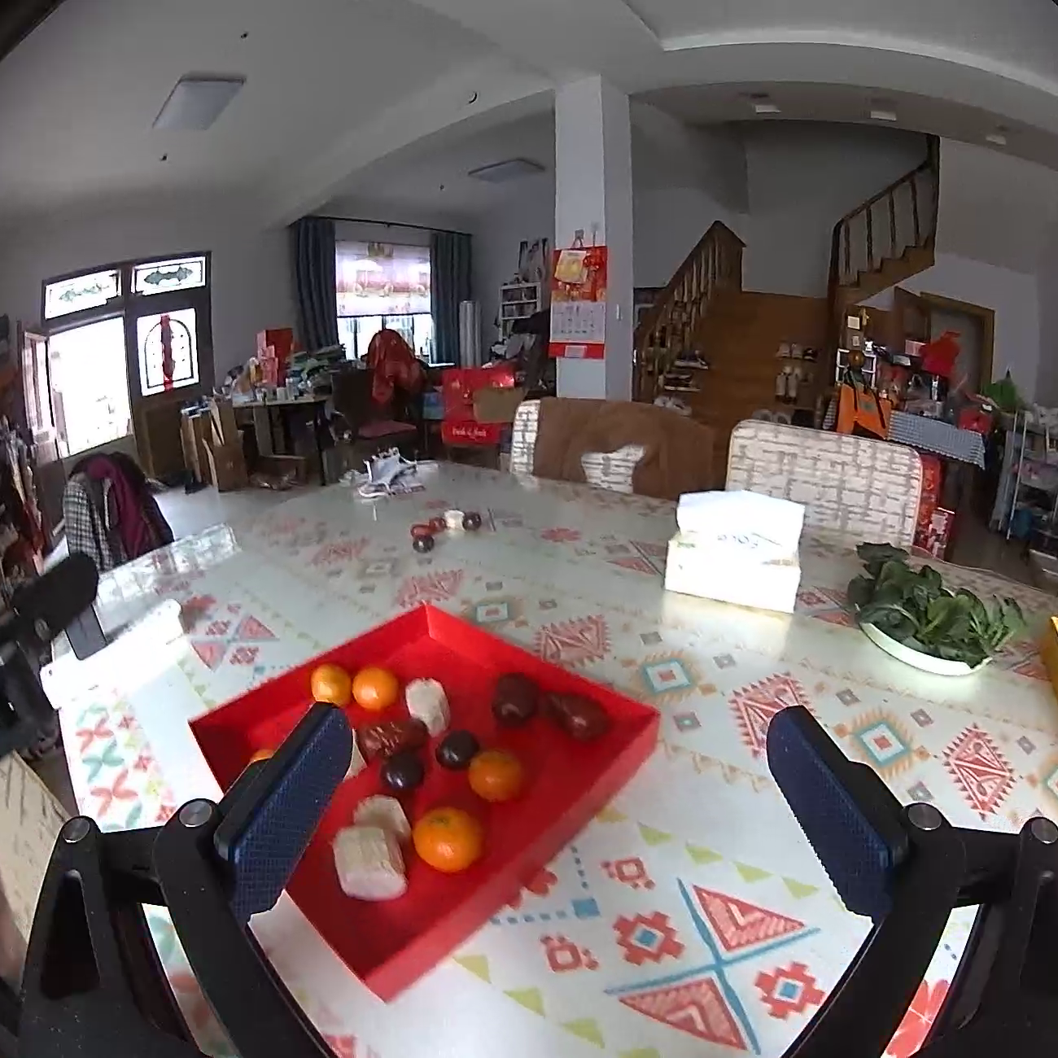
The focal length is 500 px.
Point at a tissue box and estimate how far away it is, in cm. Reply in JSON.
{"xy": [745, 570], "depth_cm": 47.3}
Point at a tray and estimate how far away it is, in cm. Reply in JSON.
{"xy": [387, 942], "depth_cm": 18.2}
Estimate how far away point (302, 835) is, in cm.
7.5
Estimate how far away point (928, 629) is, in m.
0.369
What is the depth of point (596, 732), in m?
0.311
